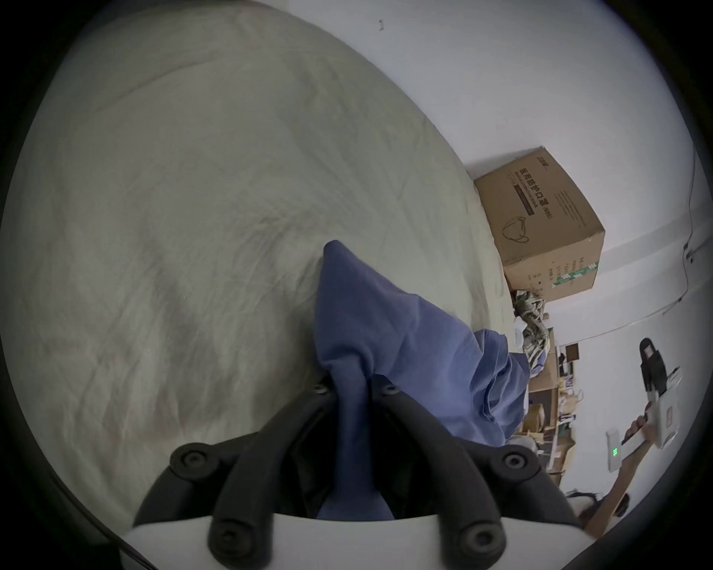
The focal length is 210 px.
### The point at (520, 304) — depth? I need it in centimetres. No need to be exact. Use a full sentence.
The point at (520, 304) sits 76 centimetres from the camera.

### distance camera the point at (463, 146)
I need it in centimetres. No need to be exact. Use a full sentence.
Relative to the camera, the point at (463, 146) sits at a depth of 83 centimetres.

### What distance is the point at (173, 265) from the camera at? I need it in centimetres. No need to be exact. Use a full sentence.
The estimated depth of the point at (173, 265) from the camera is 8 centimetres.

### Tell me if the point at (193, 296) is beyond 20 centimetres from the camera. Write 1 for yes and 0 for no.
0

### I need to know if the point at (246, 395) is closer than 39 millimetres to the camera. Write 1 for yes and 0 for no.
0

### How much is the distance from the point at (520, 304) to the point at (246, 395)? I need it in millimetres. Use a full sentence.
The Euclidean distance from the point at (520, 304) to the point at (246, 395) measures 1042 millimetres.

